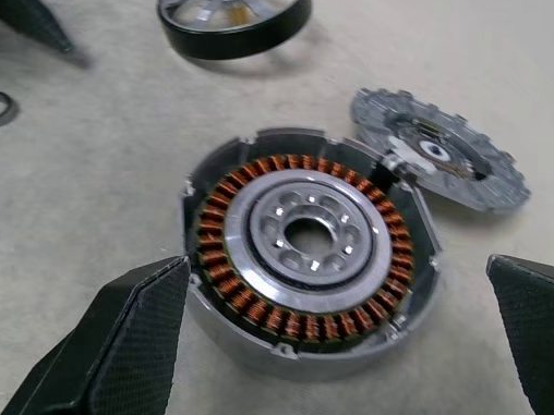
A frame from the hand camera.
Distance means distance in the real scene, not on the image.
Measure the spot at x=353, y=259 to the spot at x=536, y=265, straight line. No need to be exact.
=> 0.06 meters
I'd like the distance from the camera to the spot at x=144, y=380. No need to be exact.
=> 0.07 meters
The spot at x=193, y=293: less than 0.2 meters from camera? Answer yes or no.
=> Yes
